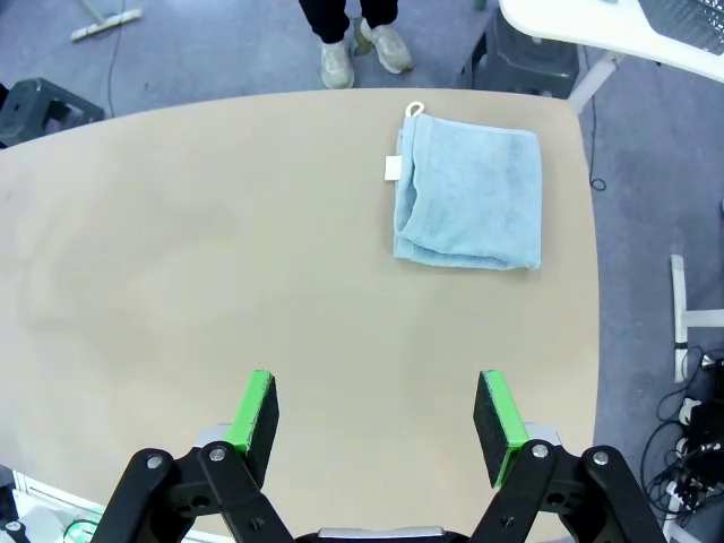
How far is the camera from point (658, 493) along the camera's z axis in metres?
1.221

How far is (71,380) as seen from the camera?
0.487 metres

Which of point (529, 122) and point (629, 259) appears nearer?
point (529, 122)

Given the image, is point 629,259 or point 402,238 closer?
point 402,238

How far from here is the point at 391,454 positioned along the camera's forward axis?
45.4 centimetres

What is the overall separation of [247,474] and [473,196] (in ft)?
1.387

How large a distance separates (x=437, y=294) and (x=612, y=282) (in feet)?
3.933

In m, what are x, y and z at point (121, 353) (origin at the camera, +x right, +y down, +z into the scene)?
(-0.328, 0.099, 0.486)

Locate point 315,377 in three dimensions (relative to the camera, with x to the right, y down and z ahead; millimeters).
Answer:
(-57, 113, 469)

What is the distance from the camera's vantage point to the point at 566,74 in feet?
3.125

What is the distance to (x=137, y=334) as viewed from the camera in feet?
1.598

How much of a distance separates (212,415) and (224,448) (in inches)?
16.53

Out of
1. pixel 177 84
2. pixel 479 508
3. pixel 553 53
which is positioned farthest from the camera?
pixel 177 84

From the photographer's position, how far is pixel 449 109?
1.623 ft

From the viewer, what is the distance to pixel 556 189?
0.475 meters

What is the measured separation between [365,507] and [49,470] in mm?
518

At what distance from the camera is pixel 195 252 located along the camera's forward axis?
492 millimetres

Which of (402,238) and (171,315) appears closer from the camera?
(402,238)

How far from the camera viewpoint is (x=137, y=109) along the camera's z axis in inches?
59.18

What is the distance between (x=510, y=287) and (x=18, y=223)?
30.48 inches

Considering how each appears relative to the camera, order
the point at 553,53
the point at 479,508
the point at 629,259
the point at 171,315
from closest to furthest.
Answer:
the point at 479,508
the point at 171,315
the point at 553,53
the point at 629,259

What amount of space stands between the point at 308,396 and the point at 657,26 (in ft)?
2.780

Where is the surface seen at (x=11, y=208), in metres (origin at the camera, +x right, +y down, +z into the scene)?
(-0.621, -0.127, 0.525)
